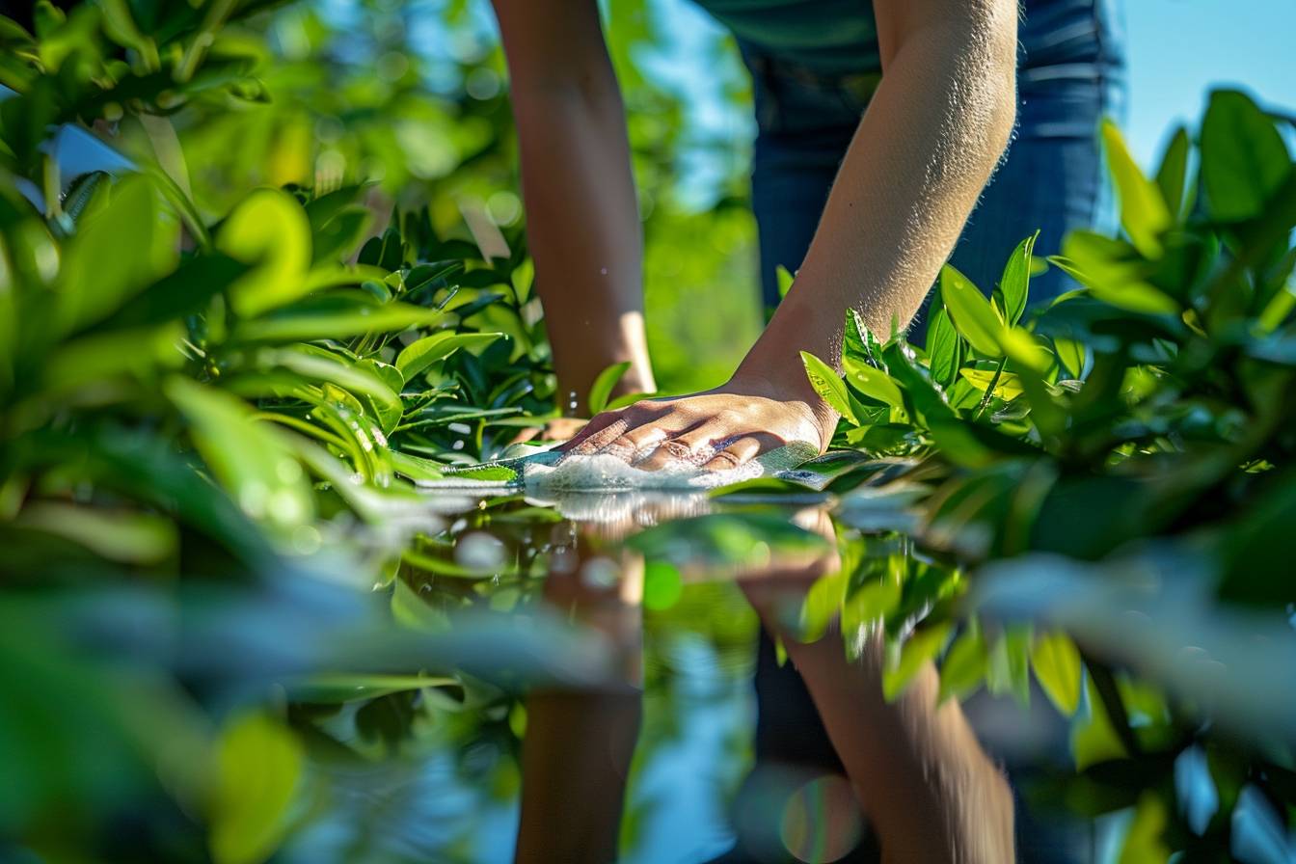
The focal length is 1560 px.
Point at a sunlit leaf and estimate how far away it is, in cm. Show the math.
Pixel: (244, 455)
Endpoints: (175, 377), (305, 523)
Apparent size = √((305 - 175)² + (523 - 377)²) = 195 px
Real size ≈ 7.8 cm
Distance from the camera = focal length · real size / apparent size = 1560 · 7.8 / 195 = 62.4 cm
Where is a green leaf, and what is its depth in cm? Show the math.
Pixel: (335, 319)
Endpoints: (236, 327), (444, 313)
Apparent size = √((444 - 236)² + (327 - 313)²) = 208 px
Real size ≈ 9.2 cm
Distance from the camera = focal length · real size / apparent size = 1560 · 9.2 / 208 = 69.0 cm
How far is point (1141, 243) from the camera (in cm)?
72.3
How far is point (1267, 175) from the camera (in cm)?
69.5
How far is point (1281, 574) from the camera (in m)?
0.611
